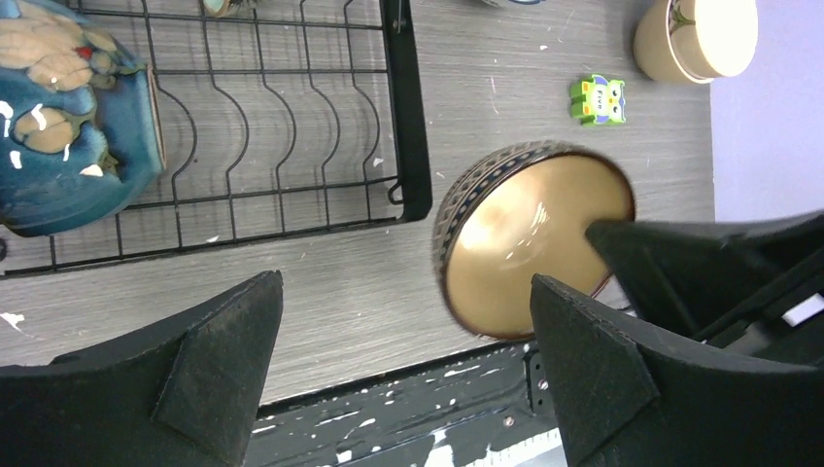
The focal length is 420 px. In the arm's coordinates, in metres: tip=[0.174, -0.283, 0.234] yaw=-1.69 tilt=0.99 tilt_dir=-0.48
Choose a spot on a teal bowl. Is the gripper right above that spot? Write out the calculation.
Teal bowl: pixel (67, 117)
Spot straight below the gripper: (283, 263)
Gap right in the image ~ -0.117 m
Gap up in the image ~ 0.071 m
Image right, in the arm's axes = (cos(yaw), sin(yaw)) = (cos(-1.69), sin(-1.69)) = (-0.119, -0.993)
Image up, in the arm's axes = (-sin(yaw), cos(yaw)) = (0.993, -0.119)
Move = gap right * image right + gap up * image up = -0.117 * (-0.119, -0.993) + 0.071 * (0.993, -0.119) = (0.084, 0.108) m
Goal = tip + move = (0.174, -0.283) + (0.084, 0.108) = (0.258, -0.175) m
Distance to move = sqrt(0.084**2 + 0.108**2) = 0.137 m
Lined up (within 0.02 m)? 0.137 >= 0.02, so no
